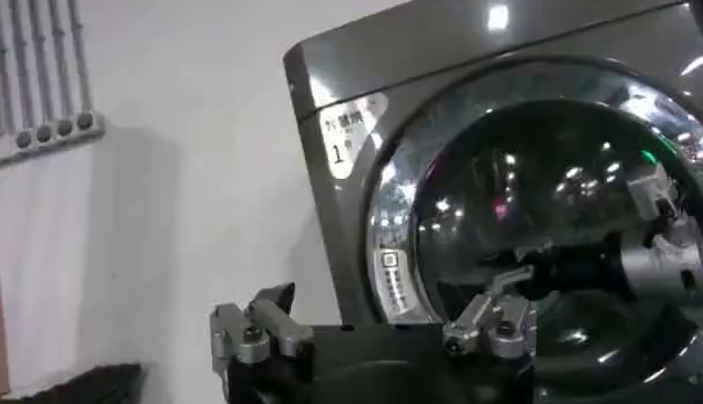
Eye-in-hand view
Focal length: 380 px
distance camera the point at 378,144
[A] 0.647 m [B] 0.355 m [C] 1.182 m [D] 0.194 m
[A] 0.647 m

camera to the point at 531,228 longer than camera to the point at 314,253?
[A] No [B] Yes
[A] No

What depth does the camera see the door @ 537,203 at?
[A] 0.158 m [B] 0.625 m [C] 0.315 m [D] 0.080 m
[B] 0.625 m

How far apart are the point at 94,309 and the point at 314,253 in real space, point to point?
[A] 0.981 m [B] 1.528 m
[A] 0.981 m

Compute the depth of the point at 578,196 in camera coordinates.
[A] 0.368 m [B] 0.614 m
[B] 0.614 m

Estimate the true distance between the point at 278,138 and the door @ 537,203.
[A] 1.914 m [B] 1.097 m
[B] 1.097 m

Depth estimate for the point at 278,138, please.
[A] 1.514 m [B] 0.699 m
[A] 1.514 m

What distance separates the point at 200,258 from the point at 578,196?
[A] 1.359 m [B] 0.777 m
[A] 1.359 m

